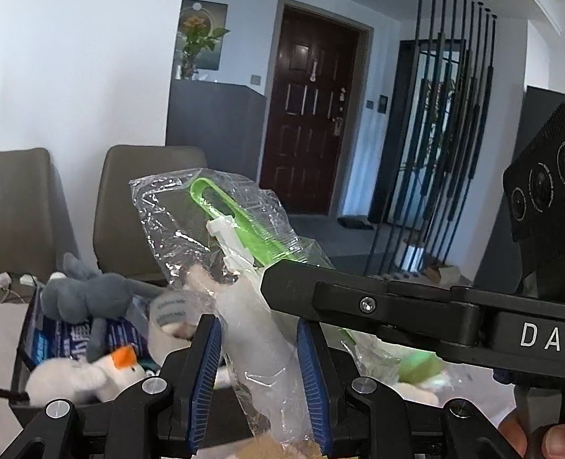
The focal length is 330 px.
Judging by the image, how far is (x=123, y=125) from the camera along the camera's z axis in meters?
1.053

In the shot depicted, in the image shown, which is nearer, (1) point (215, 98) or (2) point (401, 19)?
(1) point (215, 98)

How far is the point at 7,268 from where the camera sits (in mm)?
872

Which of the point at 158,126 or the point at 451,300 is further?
the point at 158,126

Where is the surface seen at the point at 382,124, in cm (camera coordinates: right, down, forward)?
(106.6, -111.4, 324.3)

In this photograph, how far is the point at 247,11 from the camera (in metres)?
2.270

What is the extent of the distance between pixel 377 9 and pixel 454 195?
1.959m

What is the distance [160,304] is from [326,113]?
312.7 cm

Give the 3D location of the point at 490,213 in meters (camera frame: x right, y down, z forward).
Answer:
(1.658, -0.141, 2.224)

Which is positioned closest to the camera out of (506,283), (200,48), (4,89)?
(4,89)

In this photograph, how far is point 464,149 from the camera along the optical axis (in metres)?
2.231

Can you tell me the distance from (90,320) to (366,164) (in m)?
3.331

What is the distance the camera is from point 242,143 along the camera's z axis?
1.282 metres

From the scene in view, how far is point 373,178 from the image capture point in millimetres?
3463

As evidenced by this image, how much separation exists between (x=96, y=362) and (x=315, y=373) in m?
0.252

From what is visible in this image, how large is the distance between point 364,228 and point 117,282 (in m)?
3.185

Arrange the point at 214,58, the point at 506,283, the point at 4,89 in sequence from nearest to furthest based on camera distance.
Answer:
1. the point at 4,89
2. the point at 506,283
3. the point at 214,58

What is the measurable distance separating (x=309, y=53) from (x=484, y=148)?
5.845 feet

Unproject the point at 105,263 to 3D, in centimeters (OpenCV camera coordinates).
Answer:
(-61.4, 11.4, 102.0)

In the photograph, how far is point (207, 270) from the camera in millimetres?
125

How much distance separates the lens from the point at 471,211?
2406 millimetres

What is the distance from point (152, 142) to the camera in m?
1.125

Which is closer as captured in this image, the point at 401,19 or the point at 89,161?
the point at 89,161
